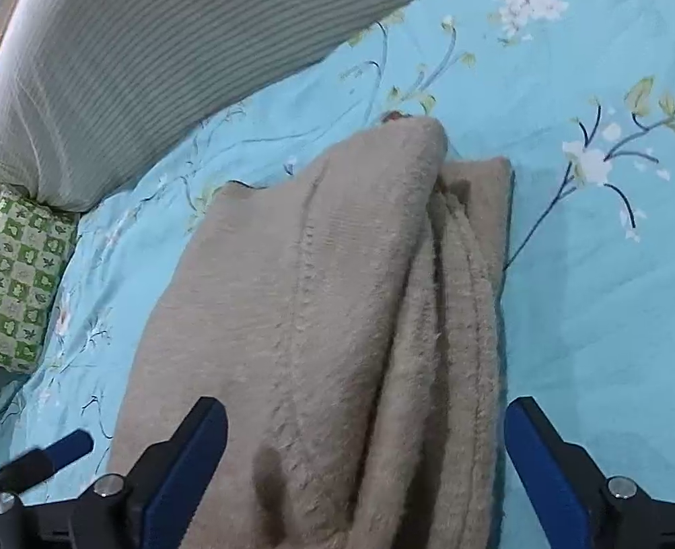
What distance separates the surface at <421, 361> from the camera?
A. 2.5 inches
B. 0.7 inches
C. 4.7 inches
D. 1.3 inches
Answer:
C
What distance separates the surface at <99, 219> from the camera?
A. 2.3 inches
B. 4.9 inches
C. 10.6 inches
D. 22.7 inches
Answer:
D
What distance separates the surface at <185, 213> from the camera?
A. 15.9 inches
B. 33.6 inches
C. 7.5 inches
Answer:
A
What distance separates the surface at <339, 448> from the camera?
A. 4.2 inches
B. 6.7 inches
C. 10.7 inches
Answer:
A
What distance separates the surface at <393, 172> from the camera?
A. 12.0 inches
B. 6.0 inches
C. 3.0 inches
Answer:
B
